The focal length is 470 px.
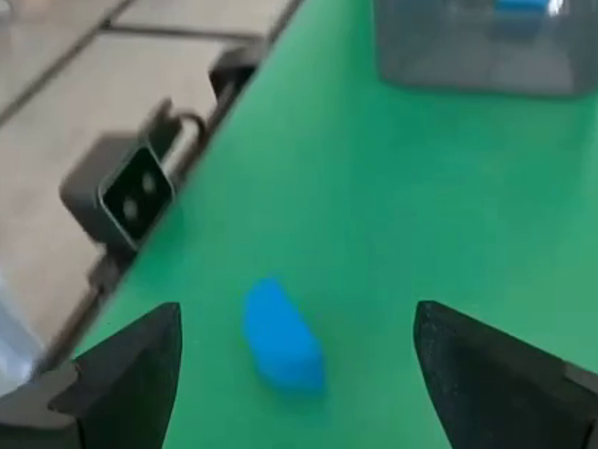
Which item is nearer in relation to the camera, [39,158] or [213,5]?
[39,158]

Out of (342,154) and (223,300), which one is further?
(342,154)

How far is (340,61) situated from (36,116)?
5.724 feet

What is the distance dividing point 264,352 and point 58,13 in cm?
264.8

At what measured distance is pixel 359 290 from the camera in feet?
0.70

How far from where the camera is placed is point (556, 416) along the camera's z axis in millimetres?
66

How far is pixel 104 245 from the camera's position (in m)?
0.24

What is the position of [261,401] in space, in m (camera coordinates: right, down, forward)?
(-0.016, 0.072, 0.187)

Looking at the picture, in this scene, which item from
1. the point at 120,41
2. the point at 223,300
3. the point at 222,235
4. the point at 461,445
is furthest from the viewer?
the point at 120,41

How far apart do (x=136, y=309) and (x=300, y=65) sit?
0.20 meters

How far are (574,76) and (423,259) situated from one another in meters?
0.14

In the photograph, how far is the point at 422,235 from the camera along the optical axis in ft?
0.75

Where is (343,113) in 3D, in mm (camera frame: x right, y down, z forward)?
(26, -67, 290)

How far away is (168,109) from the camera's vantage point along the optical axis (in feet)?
0.86

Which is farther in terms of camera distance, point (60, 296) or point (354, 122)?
point (60, 296)

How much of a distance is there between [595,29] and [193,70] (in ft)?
5.47

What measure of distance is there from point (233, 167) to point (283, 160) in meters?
0.03

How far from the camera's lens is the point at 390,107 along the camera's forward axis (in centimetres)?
28.8

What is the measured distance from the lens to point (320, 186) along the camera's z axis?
257 millimetres

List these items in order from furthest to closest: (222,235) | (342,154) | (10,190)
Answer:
(10,190), (342,154), (222,235)

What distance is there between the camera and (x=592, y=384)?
0.07 meters

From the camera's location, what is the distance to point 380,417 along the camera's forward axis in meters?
0.18

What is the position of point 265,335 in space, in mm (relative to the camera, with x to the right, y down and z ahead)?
(-13, 42, 174)
